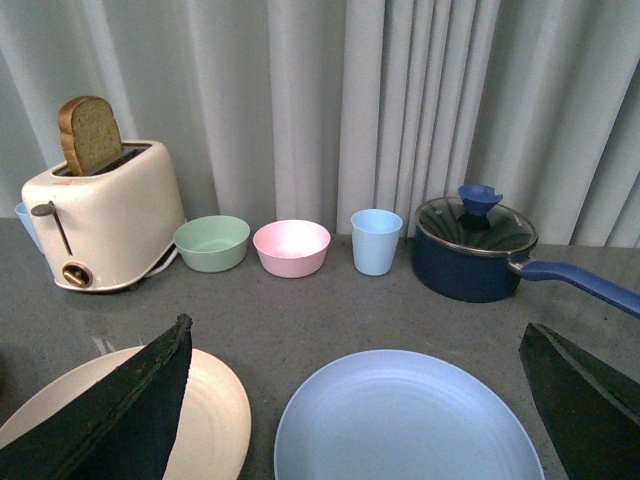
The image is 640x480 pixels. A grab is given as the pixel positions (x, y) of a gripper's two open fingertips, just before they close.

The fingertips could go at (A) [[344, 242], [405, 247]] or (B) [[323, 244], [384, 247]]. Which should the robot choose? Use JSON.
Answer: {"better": "A", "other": "finger_hits_object"}

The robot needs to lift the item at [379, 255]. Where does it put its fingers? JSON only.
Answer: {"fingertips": [[345, 239], [400, 253]]}

